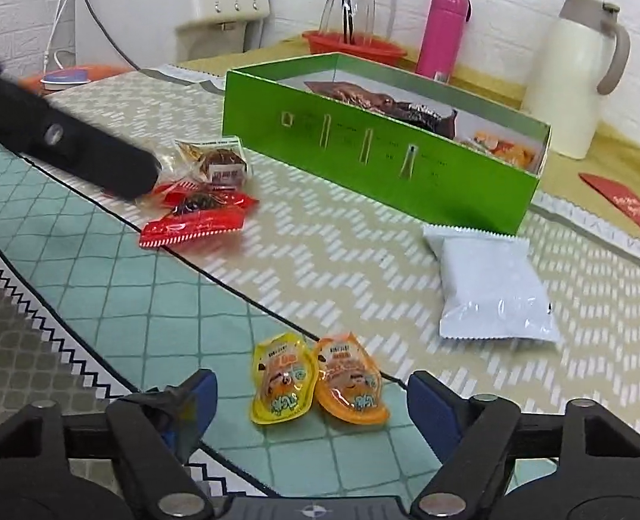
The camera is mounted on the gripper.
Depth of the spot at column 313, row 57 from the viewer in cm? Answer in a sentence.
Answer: In this image, the depth of the spot at column 313, row 57 is roughly 48.5 cm.
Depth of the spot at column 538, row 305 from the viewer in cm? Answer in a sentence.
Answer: In this image, the depth of the spot at column 538, row 305 is roughly 23.7 cm.
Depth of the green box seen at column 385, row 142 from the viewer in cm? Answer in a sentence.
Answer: In this image, the depth of the green box seen at column 385, row 142 is roughly 32.7 cm.
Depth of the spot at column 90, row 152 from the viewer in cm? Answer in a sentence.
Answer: In this image, the depth of the spot at column 90, row 152 is roughly 12.5 cm.
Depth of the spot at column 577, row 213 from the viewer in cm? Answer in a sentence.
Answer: In this image, the depth of the spot at column 577, row 213 is roughly 42.1 cm.
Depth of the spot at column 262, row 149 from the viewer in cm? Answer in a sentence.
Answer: In this image, the depth of the spot at column 262, row 149 is roughly 39.4 cm.
